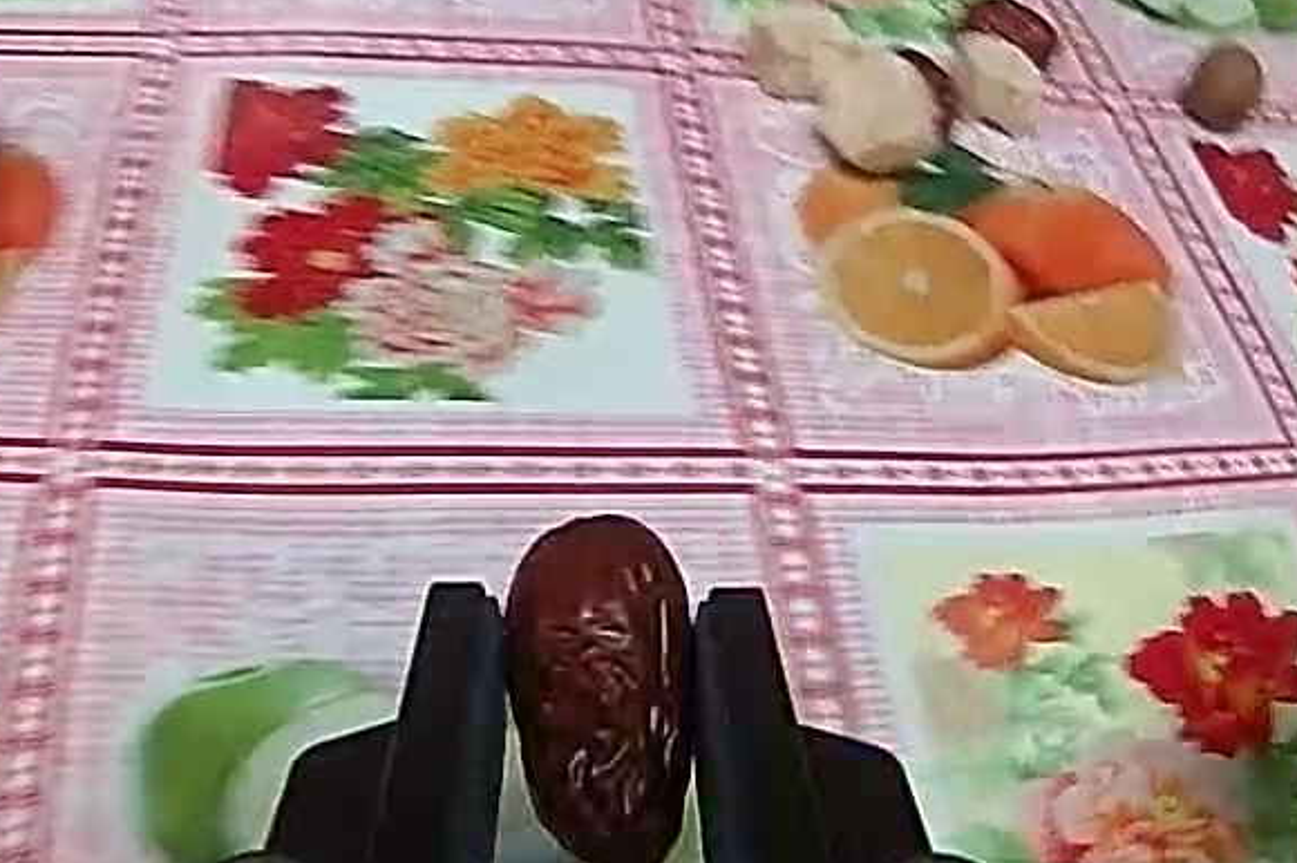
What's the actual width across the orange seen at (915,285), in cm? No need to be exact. 4 cm.
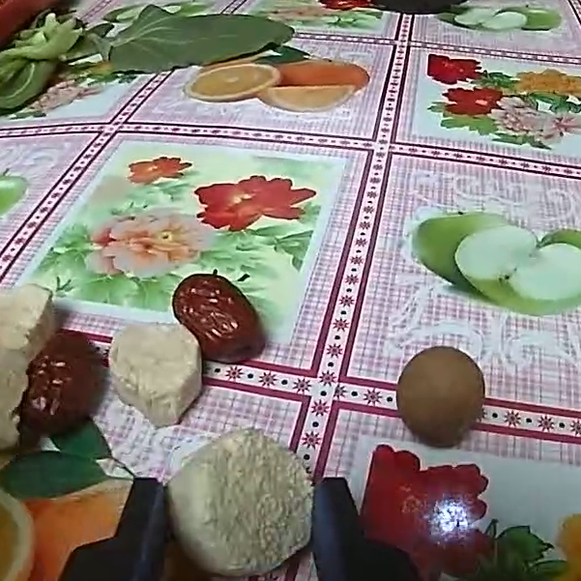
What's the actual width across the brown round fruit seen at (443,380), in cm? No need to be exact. 2 cm.
